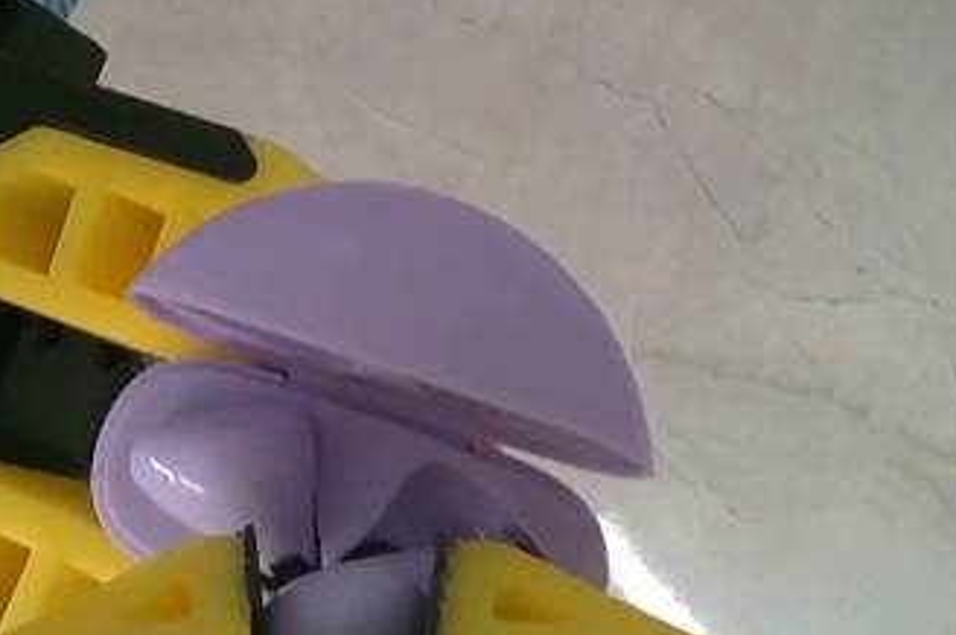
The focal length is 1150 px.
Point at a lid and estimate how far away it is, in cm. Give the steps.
Position in the image: (392, 292)
Endpoints: (209, 222), (636, 393)
Apparent size = √((636 - 209)² + (393 - 222)²) = 460 px
Physical size ≈ 3.8 cm
Distance = focal length × physical size / apparent size = 1150 × 3.8 / 460 = 9.5 cm
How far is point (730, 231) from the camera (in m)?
0.365
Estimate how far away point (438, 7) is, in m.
0.477
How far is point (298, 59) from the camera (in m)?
0.532
